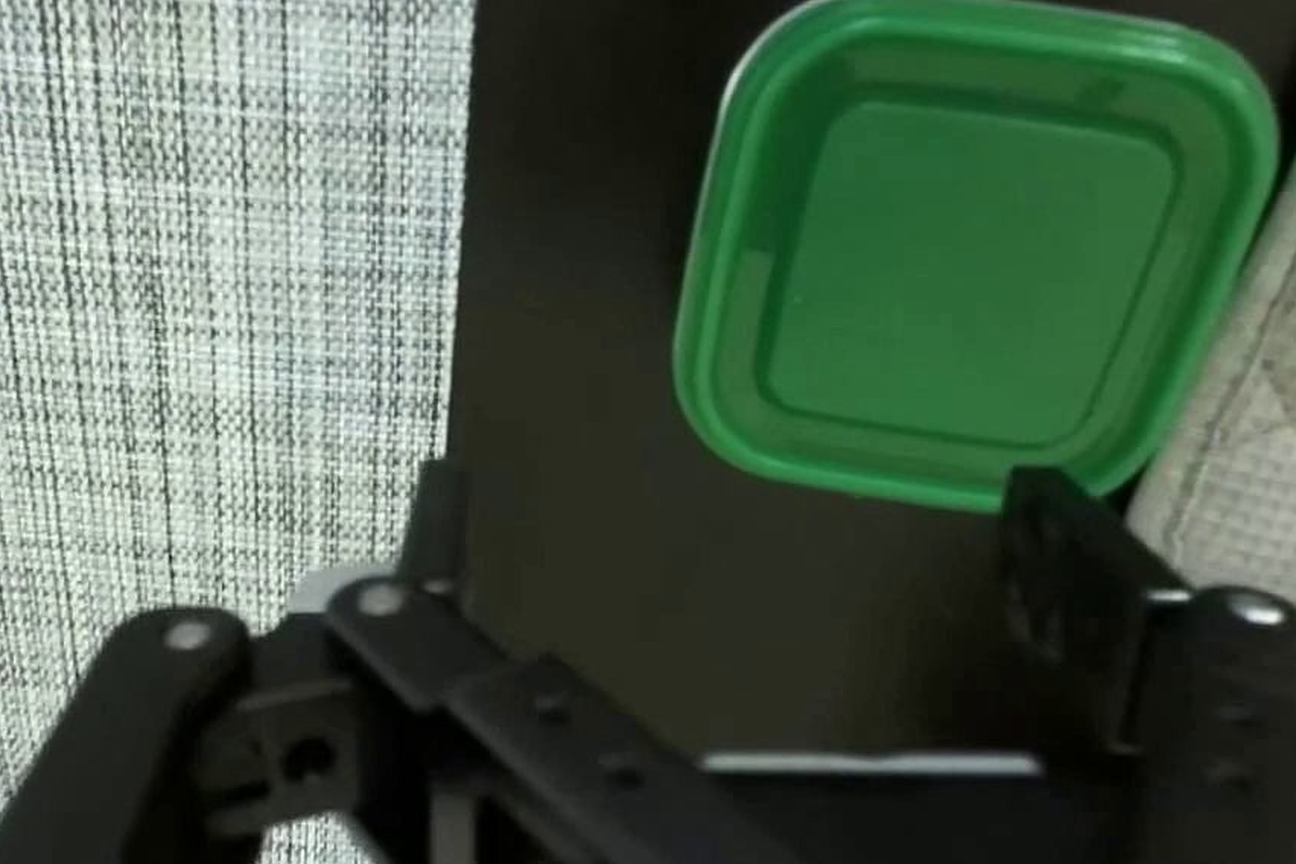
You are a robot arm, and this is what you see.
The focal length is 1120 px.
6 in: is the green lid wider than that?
No.

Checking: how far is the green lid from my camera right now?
8 in.

